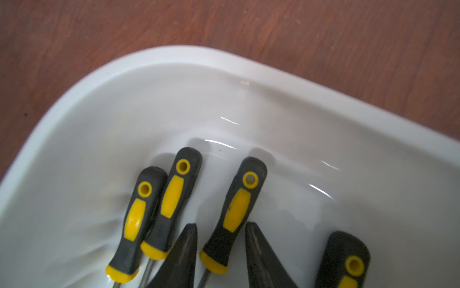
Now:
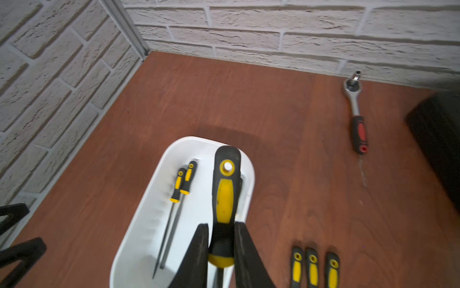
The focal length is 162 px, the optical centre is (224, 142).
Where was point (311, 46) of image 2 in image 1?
out of view
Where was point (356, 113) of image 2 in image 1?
out of view
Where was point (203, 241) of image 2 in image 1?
on the gripper
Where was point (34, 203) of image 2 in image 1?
out of view
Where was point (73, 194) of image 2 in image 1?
out of view
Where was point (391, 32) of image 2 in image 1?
out of view
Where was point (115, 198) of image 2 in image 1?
out of view
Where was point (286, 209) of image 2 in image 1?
out of view
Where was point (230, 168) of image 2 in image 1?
moved
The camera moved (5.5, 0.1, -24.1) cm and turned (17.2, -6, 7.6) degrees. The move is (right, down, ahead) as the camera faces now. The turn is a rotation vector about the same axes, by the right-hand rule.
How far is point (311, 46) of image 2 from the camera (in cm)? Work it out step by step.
Match in image 1: out of view, so can't triangulate
Depth by eye ≈ 34.0 cm
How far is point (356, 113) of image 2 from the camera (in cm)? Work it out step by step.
Match in image 1: out of view, so can't triangulate
Depth by eye ≈ 30.3 cm
